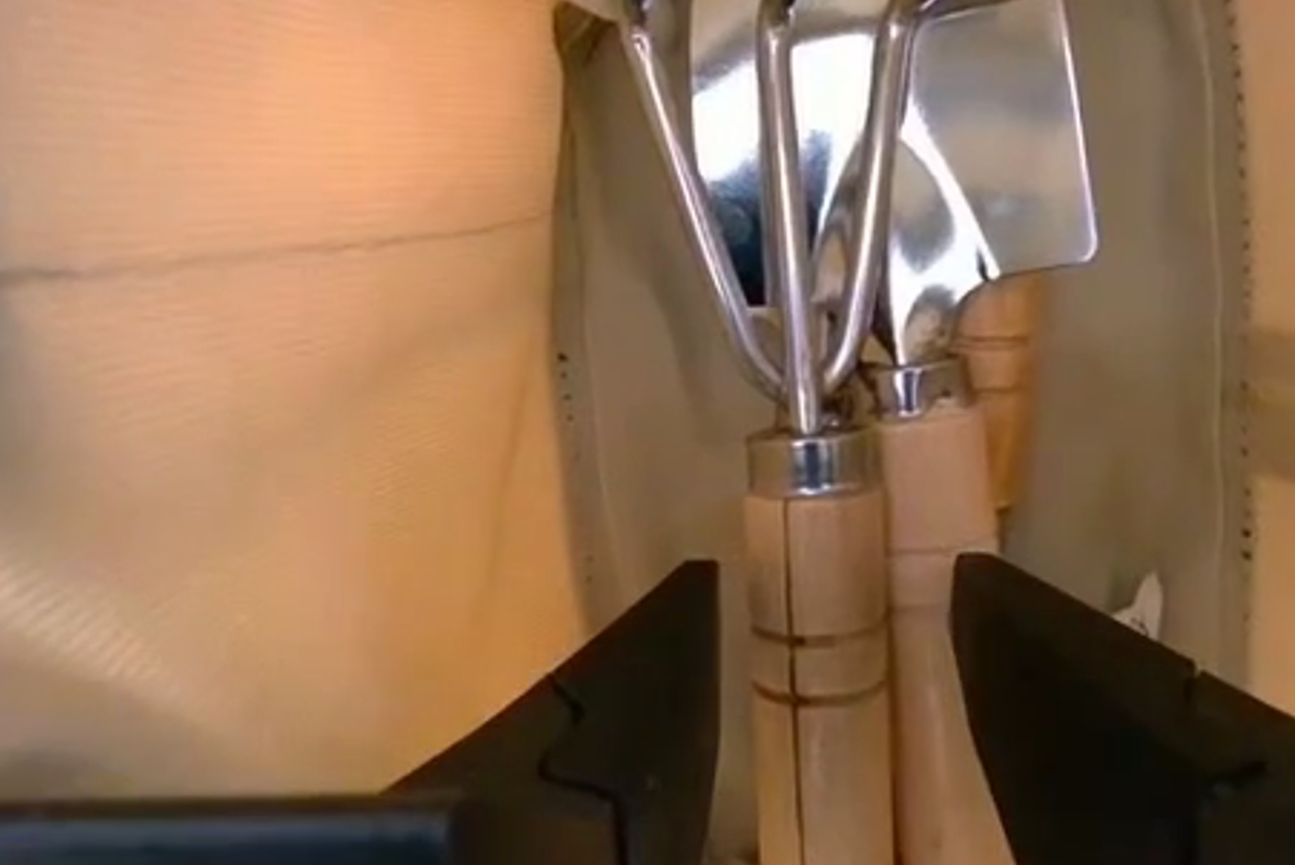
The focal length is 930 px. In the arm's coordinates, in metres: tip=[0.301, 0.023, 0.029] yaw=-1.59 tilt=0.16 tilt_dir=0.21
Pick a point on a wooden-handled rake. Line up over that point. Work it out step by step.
Wooden-handled rake: at (811, 475)
Going straight down, the gripper lands at: (828, 588)
Error right in the picture ≈ -0.002 m
Error up in the picture ≈ 0.016 m
Picture right, in the arm's axes = (cos(yaw), sin(yaw)) = (cos(-1.59), sin(-1.59)) = (-0.019, -1.000)
Picture up, in the arm's axes = (-sin(yaw), cos(yaw)) = (1.000, -0.019)
Move = error right · picture right + error up · picture up = -0.002 · (-0.019, -1.000) + 0.016 · (1.000, -0.019) = (0.016, 0.002) m
Target = tip + move = (0.301, 0.023) + (0.016, 0.002) = (0.317, 0.025) m
Distance to move = √(0.016² + 0.002²) = 0.016 m
Already lined up (within 0.02 m)? 0.016 < 0.02, so yes
